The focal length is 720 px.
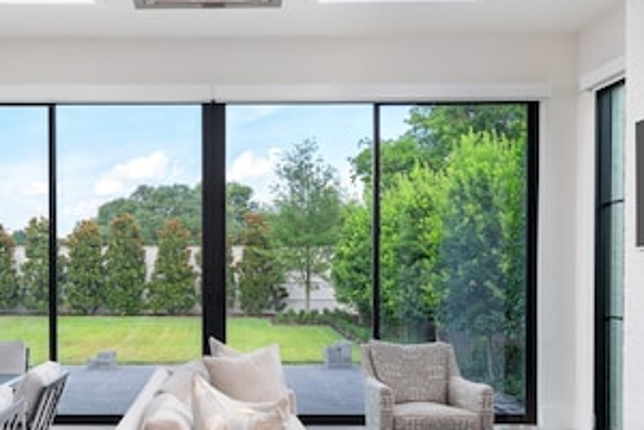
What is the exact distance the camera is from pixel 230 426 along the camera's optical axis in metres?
2.41

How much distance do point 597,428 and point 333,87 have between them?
3490 millimetres

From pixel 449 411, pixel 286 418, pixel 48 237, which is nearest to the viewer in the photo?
pixel 286 418

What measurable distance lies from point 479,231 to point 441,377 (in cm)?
164

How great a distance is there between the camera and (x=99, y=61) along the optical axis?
5948 mm

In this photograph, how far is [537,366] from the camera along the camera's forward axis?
20.6ft

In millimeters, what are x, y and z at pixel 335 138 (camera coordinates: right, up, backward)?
(96, 639, -6349)

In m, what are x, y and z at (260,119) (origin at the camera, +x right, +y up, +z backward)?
(-0.55, 0.81, -6.28)

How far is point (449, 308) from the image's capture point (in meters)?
6.33

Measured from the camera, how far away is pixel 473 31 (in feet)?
20.4

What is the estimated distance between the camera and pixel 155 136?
6.16 meters

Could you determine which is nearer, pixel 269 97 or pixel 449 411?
pixel 449 411

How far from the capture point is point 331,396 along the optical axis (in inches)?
243

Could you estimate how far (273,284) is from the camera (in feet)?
20.3

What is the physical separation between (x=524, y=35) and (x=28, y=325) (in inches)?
191

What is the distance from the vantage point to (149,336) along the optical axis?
6.03 metres

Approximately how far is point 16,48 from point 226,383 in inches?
136

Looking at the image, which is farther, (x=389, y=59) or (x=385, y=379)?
(x=389, y=59)

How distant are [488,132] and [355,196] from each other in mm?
1249

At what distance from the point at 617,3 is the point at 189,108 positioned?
10.9 ft

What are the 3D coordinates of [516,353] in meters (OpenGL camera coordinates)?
(1.65, -1.21, -6.37)

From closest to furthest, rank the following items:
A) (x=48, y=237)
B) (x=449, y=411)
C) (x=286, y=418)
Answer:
(x=286, y=418), (x=449, y=411), (x=48, y=237)
